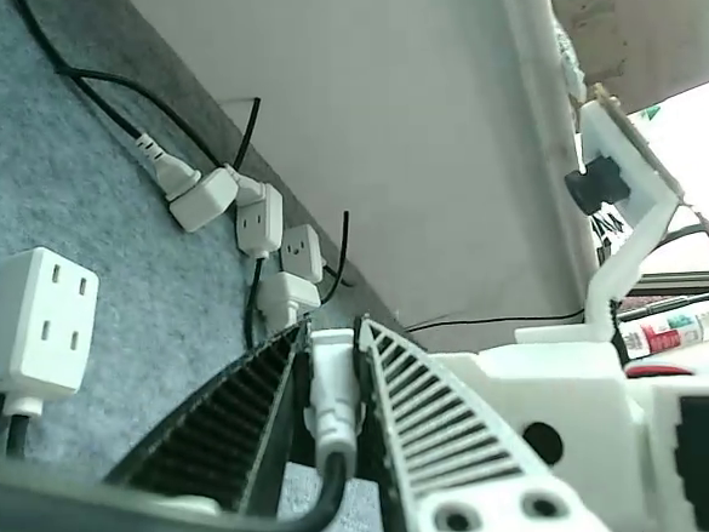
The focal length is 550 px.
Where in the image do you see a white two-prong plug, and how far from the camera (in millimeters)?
(332, 388), 115 millimeters

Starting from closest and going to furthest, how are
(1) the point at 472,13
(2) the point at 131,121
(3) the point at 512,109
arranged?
(2) the point at 131,121
(1) the point at 472,13
(3) the point at 512,109

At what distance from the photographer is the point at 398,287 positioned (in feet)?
2.326

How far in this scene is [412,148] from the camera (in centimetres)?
52.8

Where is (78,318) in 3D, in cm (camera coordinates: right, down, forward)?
(-9.7, 1.8, 19.2)

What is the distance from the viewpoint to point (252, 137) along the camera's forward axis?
48.8cm

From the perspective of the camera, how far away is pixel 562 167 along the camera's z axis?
1.825ft

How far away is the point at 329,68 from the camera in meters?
0.454

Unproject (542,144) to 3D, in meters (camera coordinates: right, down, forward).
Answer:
(0.184, -0.119, 0.537)

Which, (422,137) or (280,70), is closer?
(280,70)

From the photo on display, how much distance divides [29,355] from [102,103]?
155 millimetres

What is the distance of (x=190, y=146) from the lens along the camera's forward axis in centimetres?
35.0

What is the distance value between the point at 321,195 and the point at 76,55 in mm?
298

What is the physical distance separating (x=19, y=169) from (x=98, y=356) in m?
0.080

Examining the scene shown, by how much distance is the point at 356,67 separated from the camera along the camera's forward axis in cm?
45.5

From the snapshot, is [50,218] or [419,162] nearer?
[50,218]

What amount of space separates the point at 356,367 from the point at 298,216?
1.328 feet

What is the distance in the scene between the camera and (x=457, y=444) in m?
0.088
